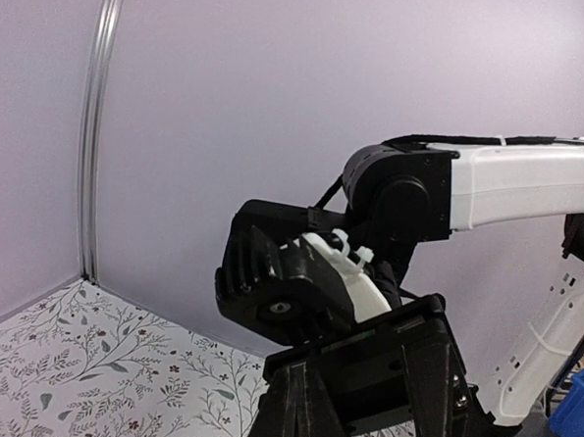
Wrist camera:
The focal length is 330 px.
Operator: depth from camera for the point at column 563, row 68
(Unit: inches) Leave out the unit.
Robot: 14
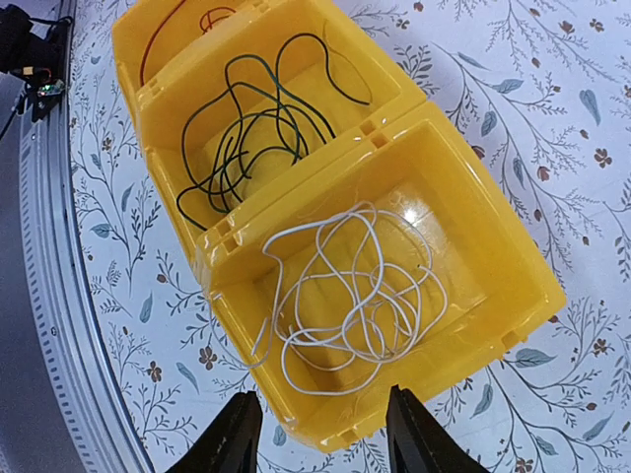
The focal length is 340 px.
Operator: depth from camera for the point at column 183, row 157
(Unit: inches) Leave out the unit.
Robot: 9
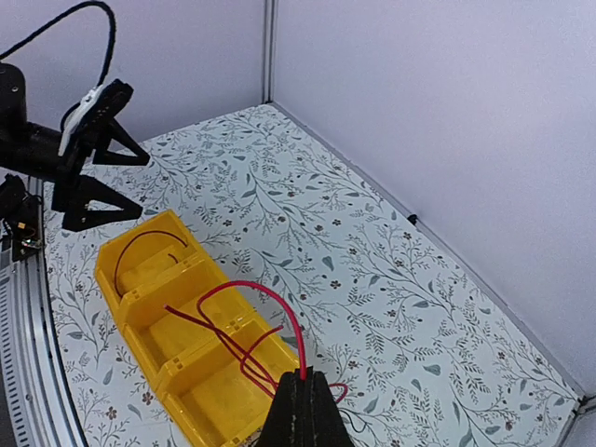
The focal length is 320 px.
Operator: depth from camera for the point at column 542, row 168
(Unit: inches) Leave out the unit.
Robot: 15
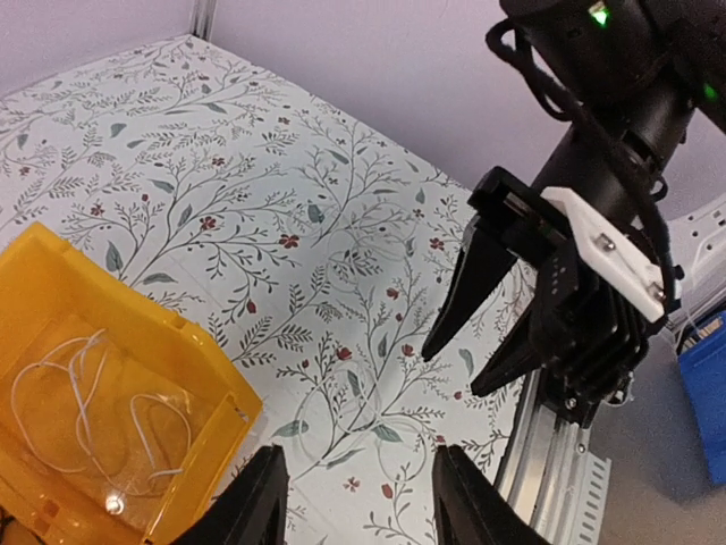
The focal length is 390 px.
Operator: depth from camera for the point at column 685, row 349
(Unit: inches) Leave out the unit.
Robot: 19
